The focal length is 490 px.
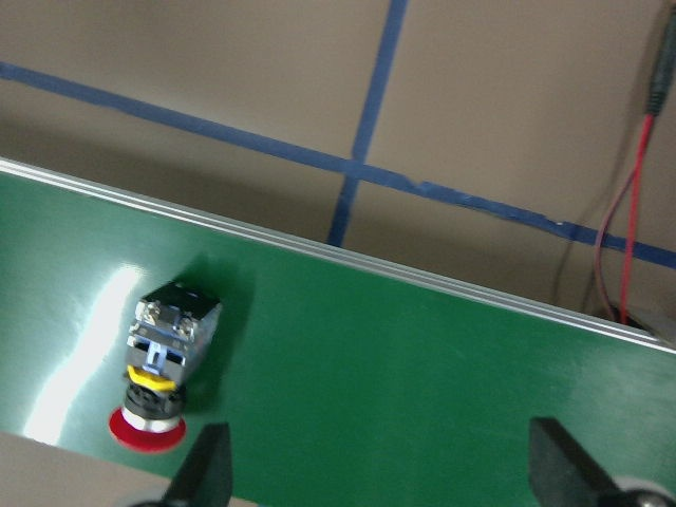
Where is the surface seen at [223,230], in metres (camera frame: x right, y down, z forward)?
(-0.058, -0.011, 0.246)

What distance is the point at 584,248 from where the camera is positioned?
305 mm

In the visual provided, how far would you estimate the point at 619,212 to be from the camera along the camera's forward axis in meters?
0.30

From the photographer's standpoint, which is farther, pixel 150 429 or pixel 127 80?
pixel 127 80

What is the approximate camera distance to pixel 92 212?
9.79 inches

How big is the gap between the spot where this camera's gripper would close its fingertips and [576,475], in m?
0.06

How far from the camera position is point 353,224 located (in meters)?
0.31

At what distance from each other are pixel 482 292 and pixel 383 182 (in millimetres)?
93

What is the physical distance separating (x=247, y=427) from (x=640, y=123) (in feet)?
0.93

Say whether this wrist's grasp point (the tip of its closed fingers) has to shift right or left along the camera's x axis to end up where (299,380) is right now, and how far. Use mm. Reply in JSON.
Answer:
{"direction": "left", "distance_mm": 33}

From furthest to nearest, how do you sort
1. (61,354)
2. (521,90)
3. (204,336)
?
(521,90), (61,354), (204,336)

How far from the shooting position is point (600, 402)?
252 mm

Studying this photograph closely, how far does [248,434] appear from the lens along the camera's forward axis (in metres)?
0.27

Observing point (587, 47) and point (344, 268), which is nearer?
point (344, 268)

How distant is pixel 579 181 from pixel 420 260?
106 millimetres

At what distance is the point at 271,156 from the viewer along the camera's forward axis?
0.30m

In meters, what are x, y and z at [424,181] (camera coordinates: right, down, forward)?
(0.052, -0.045, 0.302)

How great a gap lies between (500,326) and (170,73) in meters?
0.24

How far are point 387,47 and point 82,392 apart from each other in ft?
0.85

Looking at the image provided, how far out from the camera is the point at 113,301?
10.13 inches

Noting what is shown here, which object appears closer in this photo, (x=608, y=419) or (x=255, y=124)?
(x=608, y=419)

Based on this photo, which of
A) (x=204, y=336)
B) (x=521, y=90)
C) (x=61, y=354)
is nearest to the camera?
(x=204, y=336)

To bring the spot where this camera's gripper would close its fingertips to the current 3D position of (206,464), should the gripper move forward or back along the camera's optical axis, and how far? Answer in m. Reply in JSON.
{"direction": "back", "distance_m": 0.039}

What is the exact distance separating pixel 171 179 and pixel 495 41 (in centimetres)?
21.2

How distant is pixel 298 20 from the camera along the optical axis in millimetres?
287

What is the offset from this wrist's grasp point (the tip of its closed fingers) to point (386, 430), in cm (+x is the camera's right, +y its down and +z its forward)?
(1.3, 3.7, 10.2)

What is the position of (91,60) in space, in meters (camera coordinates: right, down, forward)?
(-0.153, -0.118, 0.300)
